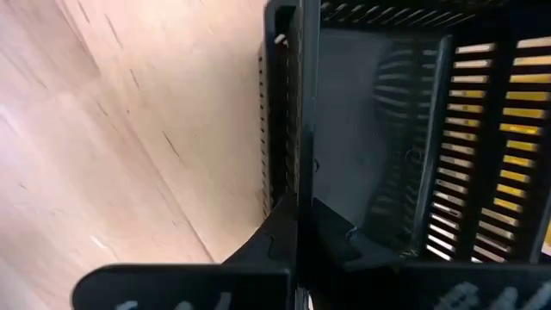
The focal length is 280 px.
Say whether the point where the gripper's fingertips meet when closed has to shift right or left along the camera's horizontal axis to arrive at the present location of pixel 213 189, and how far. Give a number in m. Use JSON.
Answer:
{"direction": "left", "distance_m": 0.052}

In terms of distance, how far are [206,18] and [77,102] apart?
0.283 feet

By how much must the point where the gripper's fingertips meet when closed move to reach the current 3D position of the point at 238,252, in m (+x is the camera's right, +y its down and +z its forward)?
(-0.019, 0.003, -0.046)

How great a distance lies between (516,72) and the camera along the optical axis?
158mm

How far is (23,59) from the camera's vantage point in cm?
14.1

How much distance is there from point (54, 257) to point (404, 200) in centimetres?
23.4

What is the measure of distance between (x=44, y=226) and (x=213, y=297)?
0.17m

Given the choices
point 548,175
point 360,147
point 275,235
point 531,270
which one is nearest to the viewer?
point 531,270

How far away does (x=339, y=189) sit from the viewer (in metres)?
0.20

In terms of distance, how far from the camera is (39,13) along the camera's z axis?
14.0cm

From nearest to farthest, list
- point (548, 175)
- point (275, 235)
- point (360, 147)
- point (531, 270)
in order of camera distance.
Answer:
point (531, 270)
point (275, 235)
point (548, 175)
point (360, 147)

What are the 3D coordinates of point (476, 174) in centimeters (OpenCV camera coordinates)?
(13.1, 1.2, 18.0)

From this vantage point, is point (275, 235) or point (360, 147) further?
point (360, 147)

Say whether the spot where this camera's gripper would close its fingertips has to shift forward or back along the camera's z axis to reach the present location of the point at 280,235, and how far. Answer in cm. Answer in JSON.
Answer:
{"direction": "back", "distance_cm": 3.9}

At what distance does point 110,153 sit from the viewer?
16.1 centimetres

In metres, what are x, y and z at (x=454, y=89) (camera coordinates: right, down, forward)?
(0.125, -0.046, 0.193)

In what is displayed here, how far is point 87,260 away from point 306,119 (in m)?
0.17

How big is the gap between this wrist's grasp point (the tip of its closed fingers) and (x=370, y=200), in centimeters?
11.8

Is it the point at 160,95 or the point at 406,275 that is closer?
the point at 406,275

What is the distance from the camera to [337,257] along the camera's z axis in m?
0.06

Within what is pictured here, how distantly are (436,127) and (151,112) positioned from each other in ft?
0.64

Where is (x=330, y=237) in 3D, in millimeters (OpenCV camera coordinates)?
(14, 20, 71)

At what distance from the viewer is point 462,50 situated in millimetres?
186

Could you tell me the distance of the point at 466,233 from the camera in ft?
0.61

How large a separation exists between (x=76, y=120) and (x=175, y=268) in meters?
0.16

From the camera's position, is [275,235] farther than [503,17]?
No

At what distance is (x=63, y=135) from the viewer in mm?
152
